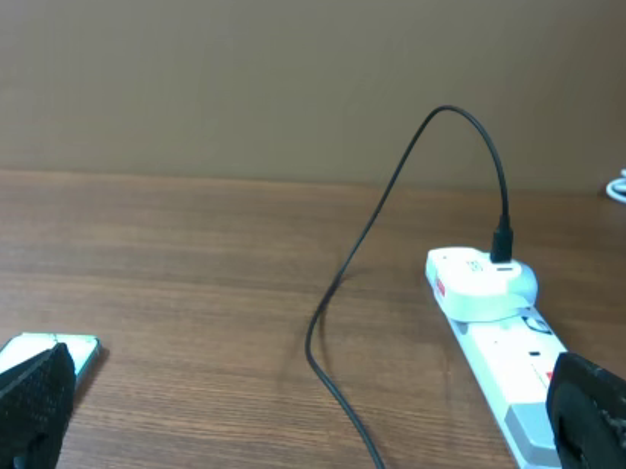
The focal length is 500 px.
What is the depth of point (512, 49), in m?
0.564
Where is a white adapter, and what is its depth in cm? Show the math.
Pixel: (485, 291)
Opposite edges: (472, 369), (552, 331)
Apparent span = sqrt((552 - 472)^2 + (369 - 331)^2) = 89 px
True span: about 6.5 cm
Depth = focal length * true span / apparent span = 500 * 6.5 / 89 = 36.5 cm
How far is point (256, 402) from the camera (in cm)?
32.1
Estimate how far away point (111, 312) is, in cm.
40.2
